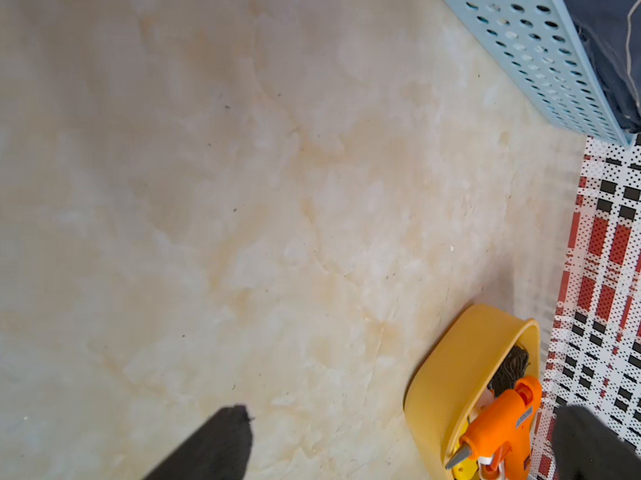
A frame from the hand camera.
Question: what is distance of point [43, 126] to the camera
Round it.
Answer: About 0.15 meters

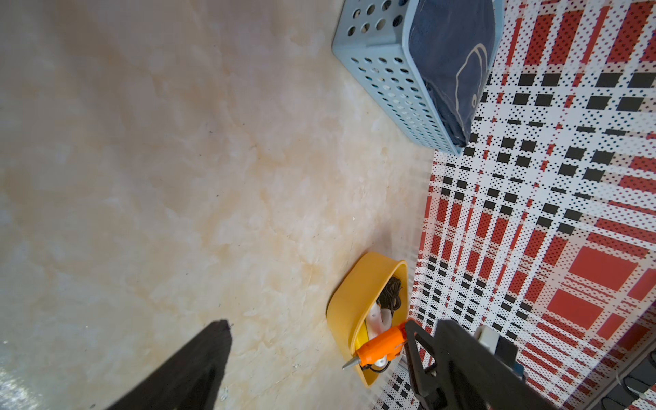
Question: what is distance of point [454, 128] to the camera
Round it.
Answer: About 0.30 meters

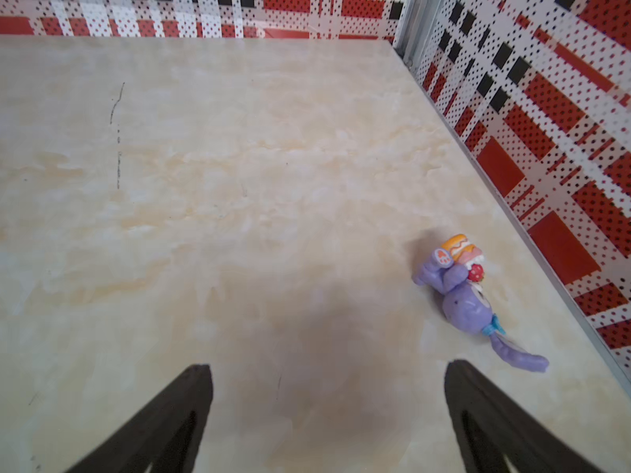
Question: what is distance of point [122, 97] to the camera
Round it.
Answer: About 0.29 meters

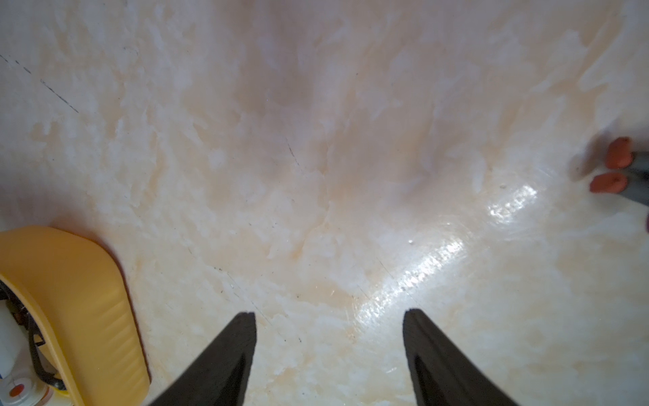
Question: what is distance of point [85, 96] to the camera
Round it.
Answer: About 0.19 meters

